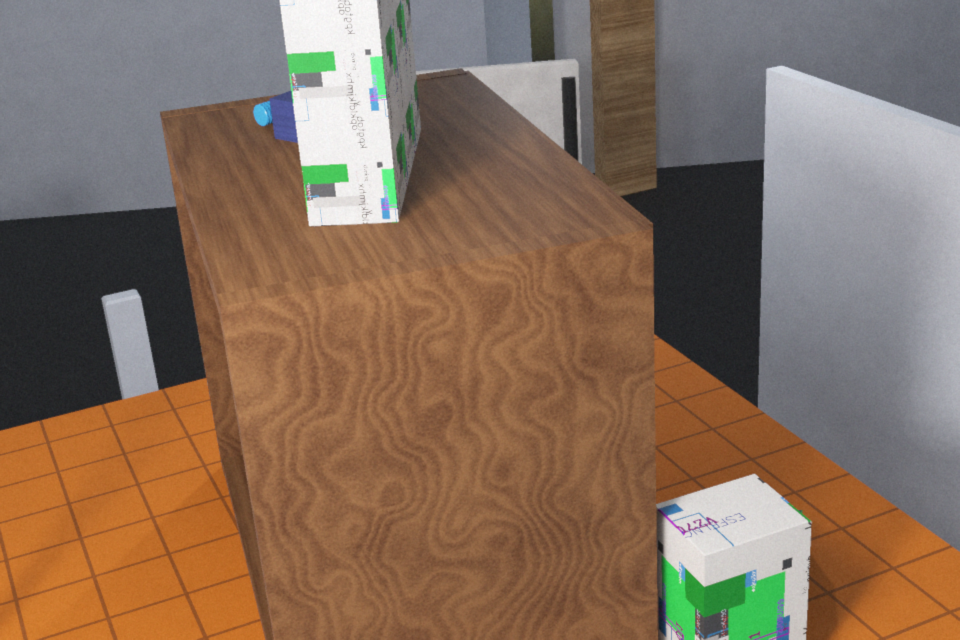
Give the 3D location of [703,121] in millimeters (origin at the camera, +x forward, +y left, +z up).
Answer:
(4453, -742, 659)

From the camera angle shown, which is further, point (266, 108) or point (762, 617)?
point (266, 108)

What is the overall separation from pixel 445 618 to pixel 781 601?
0.210 metres

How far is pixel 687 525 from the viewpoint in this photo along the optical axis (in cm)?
81.9

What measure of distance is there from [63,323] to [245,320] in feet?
10.426

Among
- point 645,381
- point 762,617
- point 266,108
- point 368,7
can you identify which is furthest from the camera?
point 266,108

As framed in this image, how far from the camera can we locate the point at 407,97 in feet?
2.787

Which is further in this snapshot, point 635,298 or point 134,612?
point 134,612

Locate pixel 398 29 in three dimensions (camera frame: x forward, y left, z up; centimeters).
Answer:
(81.6, 5.0, 17.7)

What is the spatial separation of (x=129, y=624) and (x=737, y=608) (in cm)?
43.3

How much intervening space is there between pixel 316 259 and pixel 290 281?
3.1 centimetres

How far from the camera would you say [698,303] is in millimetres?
3540

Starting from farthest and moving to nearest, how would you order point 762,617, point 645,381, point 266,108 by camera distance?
point 266,108
point 762,617
point 645,381

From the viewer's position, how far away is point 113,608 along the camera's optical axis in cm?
97.7

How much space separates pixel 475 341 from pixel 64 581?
0.457m

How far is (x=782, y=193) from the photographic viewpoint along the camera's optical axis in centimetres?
148.7

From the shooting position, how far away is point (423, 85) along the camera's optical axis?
1.031 m

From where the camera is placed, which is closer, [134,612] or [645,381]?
[645,381]

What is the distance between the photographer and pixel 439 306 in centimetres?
71.7

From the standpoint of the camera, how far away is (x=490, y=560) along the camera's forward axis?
2.607 ft

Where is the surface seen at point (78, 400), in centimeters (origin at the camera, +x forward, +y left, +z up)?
(327.9, 98.1, -19.7)

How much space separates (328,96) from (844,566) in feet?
1.671

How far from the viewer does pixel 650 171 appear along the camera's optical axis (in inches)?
169.42
